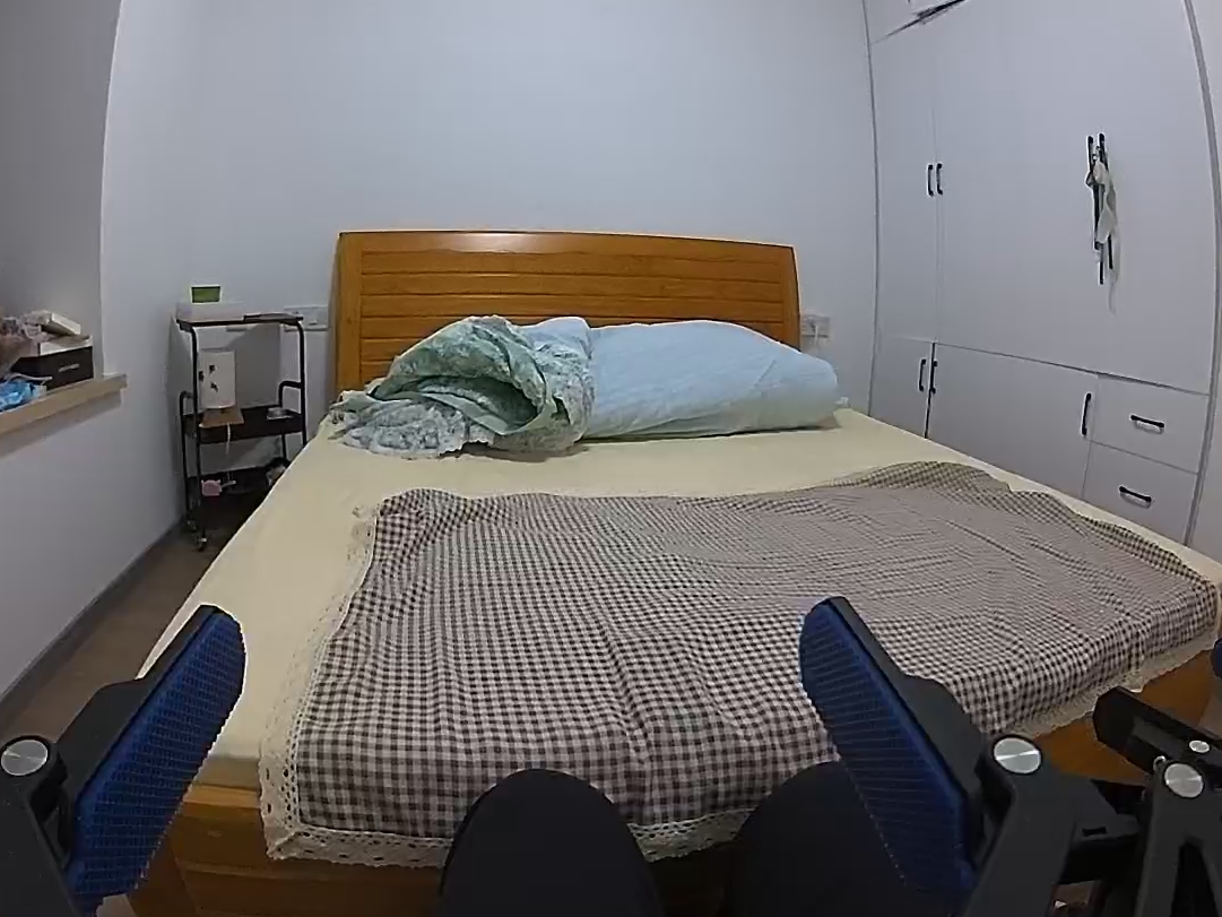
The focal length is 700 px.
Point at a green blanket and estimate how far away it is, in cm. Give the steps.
Location: (485, 383)
Opposite edges: (365, 390), (592, 380)
Size in pixels = sqrt((592 - 365)^2 + (390 - 380)^2) = 227 px
Actual size: about 56.7 cm
Distance from the camera = focal length * actual size / size in pixels = 700 * 56.7 / 227 = 174.8 cm
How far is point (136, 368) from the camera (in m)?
1.873
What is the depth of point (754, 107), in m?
2.499
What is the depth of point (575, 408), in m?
1.647
